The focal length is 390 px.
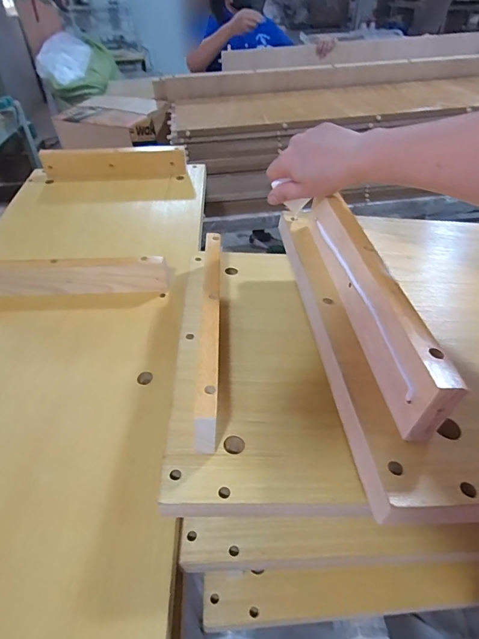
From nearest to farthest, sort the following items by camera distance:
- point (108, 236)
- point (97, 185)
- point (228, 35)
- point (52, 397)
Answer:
point (52, 397)
point (108, 236)
point (97, 185)
point (228, 35)

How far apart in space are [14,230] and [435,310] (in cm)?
71.0

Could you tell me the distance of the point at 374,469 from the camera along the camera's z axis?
0.25m

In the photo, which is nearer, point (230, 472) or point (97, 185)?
point (230, 472)

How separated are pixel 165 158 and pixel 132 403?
22.84 inches

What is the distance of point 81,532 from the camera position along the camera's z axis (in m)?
0.38

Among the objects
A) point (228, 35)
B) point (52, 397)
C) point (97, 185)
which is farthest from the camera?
point (228, 35)

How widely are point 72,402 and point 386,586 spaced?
42.6 centimetres

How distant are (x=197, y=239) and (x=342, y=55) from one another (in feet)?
4.33

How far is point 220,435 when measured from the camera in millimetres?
368

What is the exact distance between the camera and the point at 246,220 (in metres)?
1.26

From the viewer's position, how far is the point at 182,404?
1.280 feet

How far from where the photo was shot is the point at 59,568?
36.2 centimetres

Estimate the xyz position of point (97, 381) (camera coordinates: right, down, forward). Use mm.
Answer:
(-183, 79, 499)

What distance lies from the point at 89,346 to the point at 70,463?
0.17 m

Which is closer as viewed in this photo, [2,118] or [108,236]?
[108,236]

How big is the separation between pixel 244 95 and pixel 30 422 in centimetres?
123.9

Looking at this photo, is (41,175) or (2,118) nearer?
(41,175)

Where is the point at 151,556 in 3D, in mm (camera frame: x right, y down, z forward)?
(-82, 222, 363)

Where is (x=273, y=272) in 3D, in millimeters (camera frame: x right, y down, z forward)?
(51, -71, 586)

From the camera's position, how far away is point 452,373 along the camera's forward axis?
0.24m

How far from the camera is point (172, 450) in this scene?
35.6 cm

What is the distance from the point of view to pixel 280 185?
45.2cm
